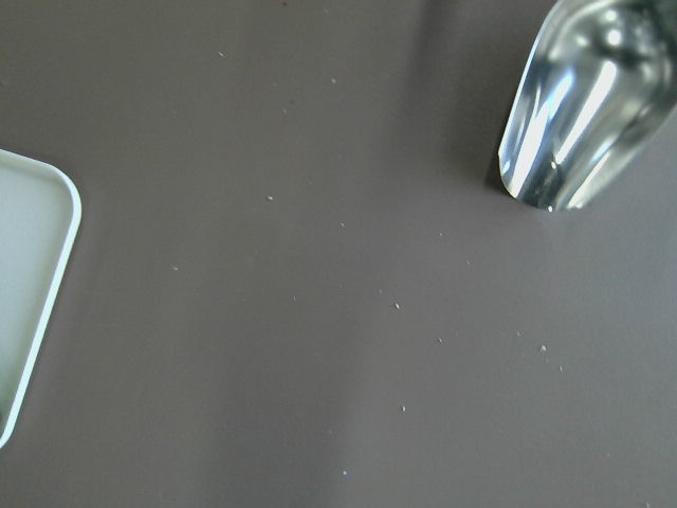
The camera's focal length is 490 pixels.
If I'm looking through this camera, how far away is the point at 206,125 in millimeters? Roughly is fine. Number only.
358
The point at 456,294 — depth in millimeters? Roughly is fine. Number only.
339
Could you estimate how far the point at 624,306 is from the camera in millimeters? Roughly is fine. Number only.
331
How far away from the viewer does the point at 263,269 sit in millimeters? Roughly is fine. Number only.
349
